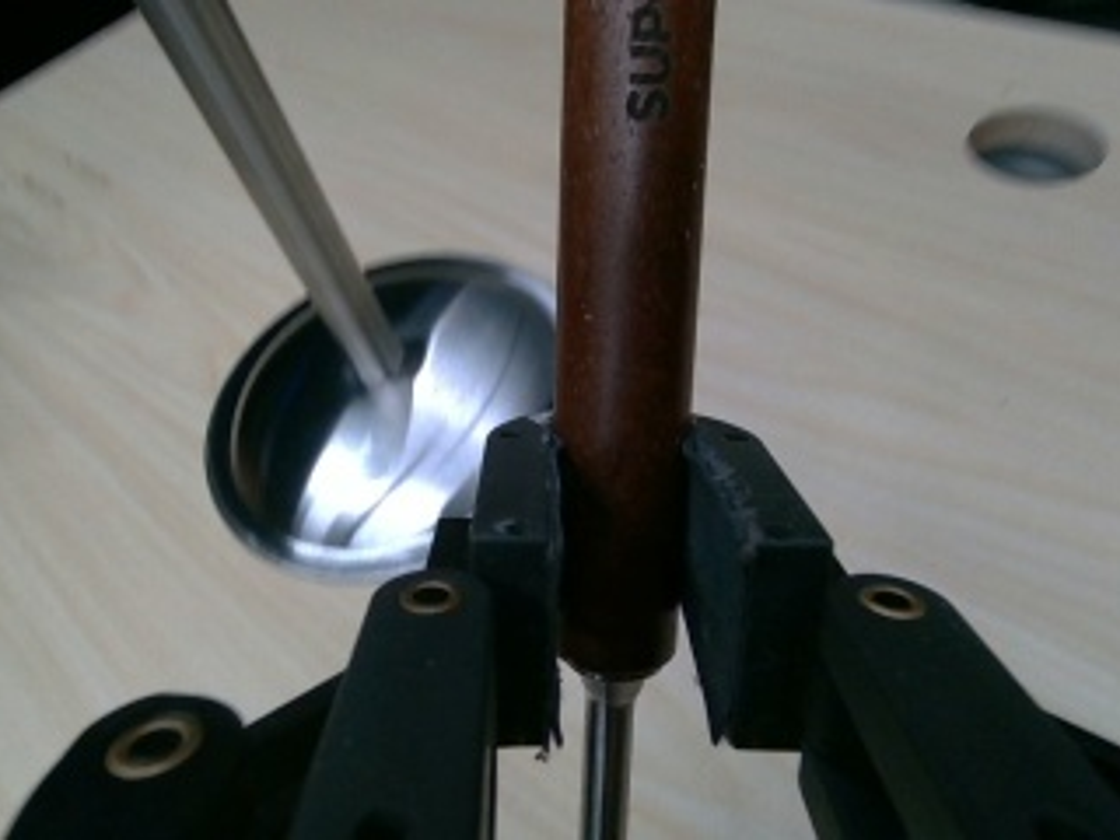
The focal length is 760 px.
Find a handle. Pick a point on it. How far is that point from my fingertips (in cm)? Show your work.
Where the fingertips would meet: pixel (600, 478), depth ≈ 11.2 cm
Handle: pixel (631, 330), depth ≈ 8.0 cm
Ahead = object depth - fingertip depth = 8.0 - 11.2 = -3.2 cm
Right of the fingertips ≈ 0.1 cm
Down from the fingertips ≈ -1.8 cm
Total distance = √(ahead² + right² + down²) = √((-3.2)² + 0.1² + (-1.8)²) = 3.7 cm
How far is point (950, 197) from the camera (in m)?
0.295
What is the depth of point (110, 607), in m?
0.258
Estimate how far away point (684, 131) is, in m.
0.077
